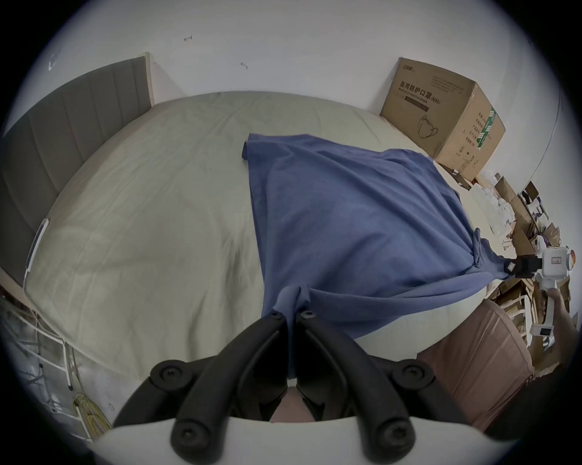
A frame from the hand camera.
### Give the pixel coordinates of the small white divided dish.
no small white divided dish in this image

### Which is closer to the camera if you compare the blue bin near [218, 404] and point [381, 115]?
not in view

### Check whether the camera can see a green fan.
nope

